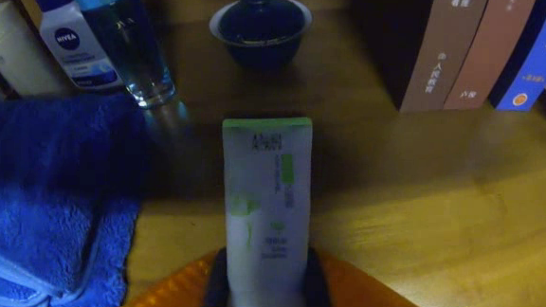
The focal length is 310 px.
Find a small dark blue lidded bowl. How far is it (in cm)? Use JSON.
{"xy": [260, 26], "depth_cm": 20.7}
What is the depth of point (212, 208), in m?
0.175
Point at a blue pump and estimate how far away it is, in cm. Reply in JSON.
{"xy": [72, 36], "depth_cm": 19.5}
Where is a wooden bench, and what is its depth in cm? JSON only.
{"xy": [462, 202], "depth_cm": 15.9}
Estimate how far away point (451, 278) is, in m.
0.129
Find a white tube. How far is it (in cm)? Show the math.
Position in the image: (266, 221)
Endpoints: (226, 230), (309, 230)
Size in the image = 309 - 226 = 83 px
Physical size ≈ 3.2 cm
Depth = focal length × physical size / size in the image = 310 × 3.2 / 83 = 12.0 cm
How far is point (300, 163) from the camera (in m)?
0.113
